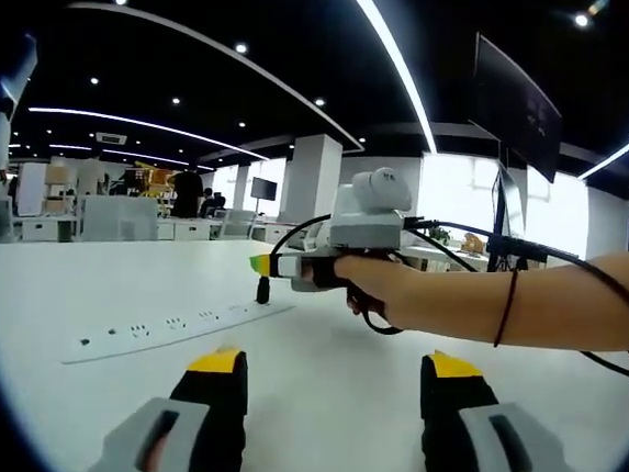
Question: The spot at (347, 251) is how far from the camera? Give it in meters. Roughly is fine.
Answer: Approximately 0.21 m.

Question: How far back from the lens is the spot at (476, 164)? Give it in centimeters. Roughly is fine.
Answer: Approximately 348 cm.

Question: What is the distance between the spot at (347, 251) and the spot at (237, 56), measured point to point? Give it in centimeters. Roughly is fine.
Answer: Estimated: 281 cm.

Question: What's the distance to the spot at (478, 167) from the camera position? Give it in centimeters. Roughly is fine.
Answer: 346 cm, roughly.

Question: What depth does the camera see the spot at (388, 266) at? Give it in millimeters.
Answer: About 179 mm from the camera.

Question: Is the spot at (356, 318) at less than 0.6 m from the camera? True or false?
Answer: true

